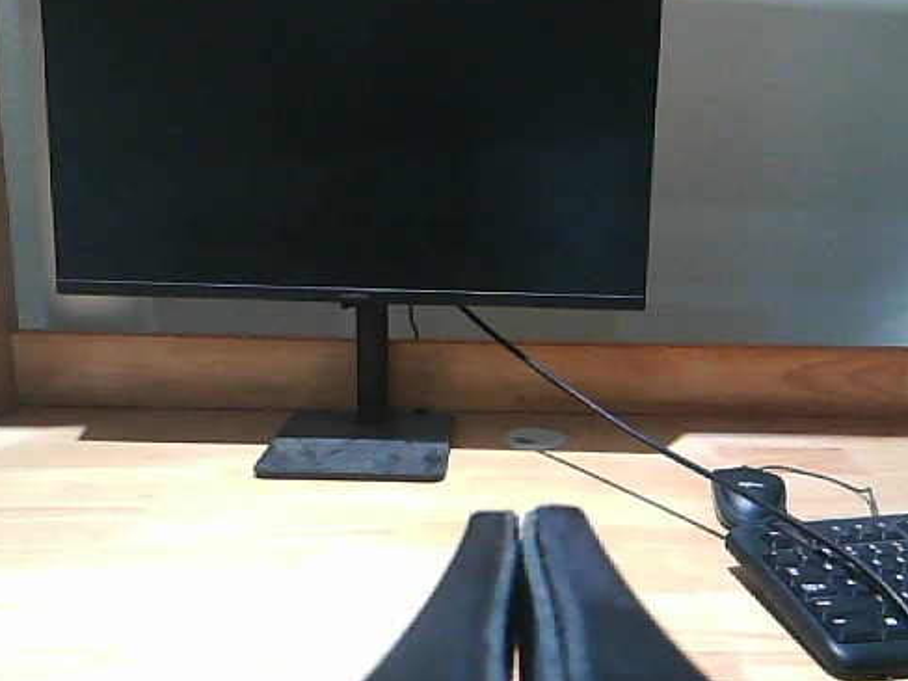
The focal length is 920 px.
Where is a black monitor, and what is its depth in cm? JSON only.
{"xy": [348, 116], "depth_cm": 81.2}
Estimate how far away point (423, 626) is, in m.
0.085
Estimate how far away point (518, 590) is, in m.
0.097
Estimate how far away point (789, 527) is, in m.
0.687
